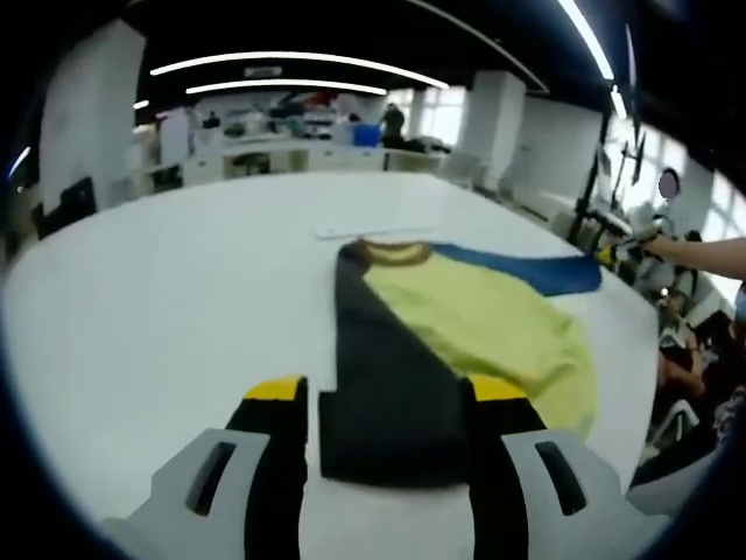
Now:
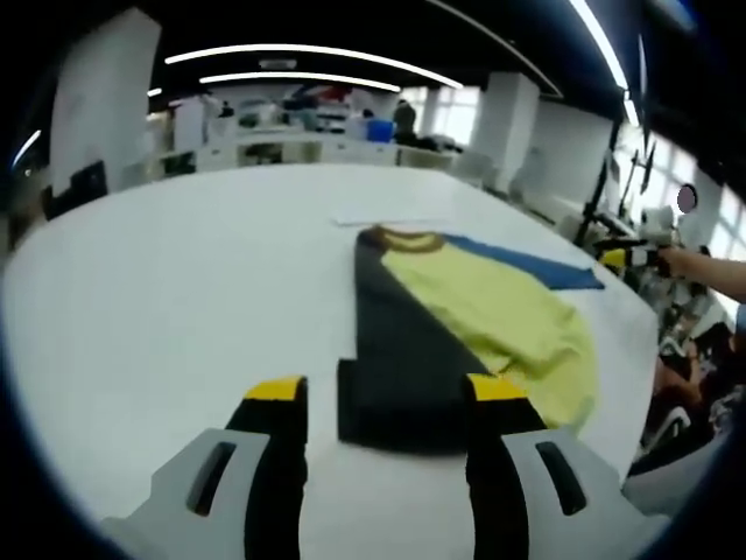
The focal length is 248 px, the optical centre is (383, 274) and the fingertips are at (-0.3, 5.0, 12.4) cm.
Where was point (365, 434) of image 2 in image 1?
[347, 471]
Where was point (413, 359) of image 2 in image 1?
[395, 389]
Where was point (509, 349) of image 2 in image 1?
[502, 369]
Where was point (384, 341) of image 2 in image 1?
[365, 369]
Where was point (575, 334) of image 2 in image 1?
[571, 346]
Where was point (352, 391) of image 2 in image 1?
[333, 425]
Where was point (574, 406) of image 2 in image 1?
[572, 425]
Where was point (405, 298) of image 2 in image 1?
[387, 319]
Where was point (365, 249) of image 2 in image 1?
[347, 265]
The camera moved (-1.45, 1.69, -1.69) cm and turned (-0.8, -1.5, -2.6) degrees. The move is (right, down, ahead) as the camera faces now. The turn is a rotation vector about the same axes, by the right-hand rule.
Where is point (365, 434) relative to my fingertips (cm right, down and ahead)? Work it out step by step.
In image 1: (347, 471)
Lens distortion: too large to triangulate
Estimated depth ≈ 14.7 cm
Right of the camera ≈ -1.3 cm
Down from the camera ≈ 11.2 cm
From the fingertips = (right, down, depth) − fingertips = (-1.3, 11.2, 14.7) − (-0.3, 5.0, 12.4) = (-1.0, 6.2, 2.3) cm
If I closed now, would that point be between the fingertips? no
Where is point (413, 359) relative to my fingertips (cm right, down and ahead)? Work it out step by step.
In image 1: (395, 389)
Lens distortion: too large to triangulate
Estimated depth ≈ 19.4 cm
Right of the camera ≈ 2.5 cm
Down from the camera ≈ 7.0 cm
From the fingertips = (right, down, depth) − fingertips = (2.5, 7.0, 19.4) − (-0.3, 5.0, 12.4) = (2.8, 2.0, 7.0) cm
If I closed now, would that point be between the fingertips? no
